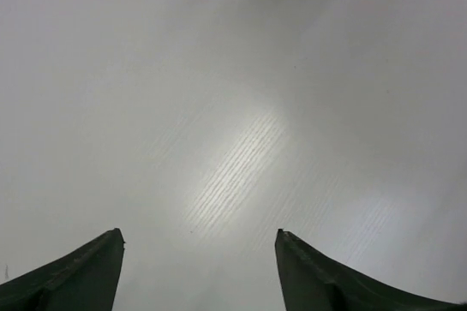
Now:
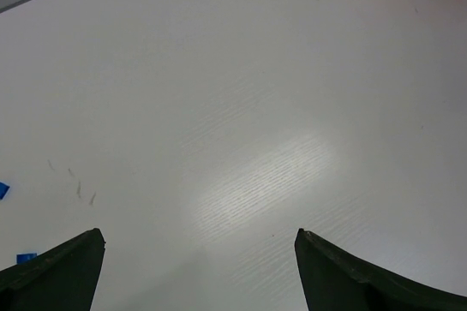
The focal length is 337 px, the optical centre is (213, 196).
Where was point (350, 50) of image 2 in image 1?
[197, 24]
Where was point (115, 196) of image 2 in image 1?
[26, 261]
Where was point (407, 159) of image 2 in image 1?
[292, 104]
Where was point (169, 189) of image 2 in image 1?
[74, 232]
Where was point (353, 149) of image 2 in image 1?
[236, 117]
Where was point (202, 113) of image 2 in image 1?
[77, 147]
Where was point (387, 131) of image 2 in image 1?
[262, 85]
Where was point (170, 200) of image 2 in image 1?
[80, 242]
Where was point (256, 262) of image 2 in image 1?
[184, 263]
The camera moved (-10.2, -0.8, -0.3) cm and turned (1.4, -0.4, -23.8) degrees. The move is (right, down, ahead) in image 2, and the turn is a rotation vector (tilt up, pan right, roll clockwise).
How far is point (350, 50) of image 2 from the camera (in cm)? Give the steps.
Same point in image 1: (197, 24)
Lens distortion: small
Without the rotation = (197, 24) rotated by (-1.4, 0.4, 23.8) degrees = (268, 42)
Parallax in x = 268 - 350 = -82 px
Pixels from centre = 268 - 213 = 55 px
Depth = (focal length · move right - pixels from centre · move ahead) / parallax = (337 · (-10.2) - 55 · (-0.3)) / (-82) = (-3437.4 - (-16.5)) / (-82) = -3420.9 / (-82) = 41.7 cm
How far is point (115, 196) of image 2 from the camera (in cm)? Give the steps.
Same point in image 1: (26, 261)
Lens distortion: small
Without the rotation = (26, 261) rotated by (-1.4, 0.4, 23.8) degrees = (17, 189)
Parallax in x = 17 - 115 = -98 px
Pixels from centre = 17 - 213 = -196 px
Depth = (focal length · move right - pixels from centre · move ahead) / parallax = (337 · (-10.2) - (-196) · (-0.3)) / (-98) = (-3437.4 - 58.8) / (-98) = -3496.2 / (-98) = 35.7 cm
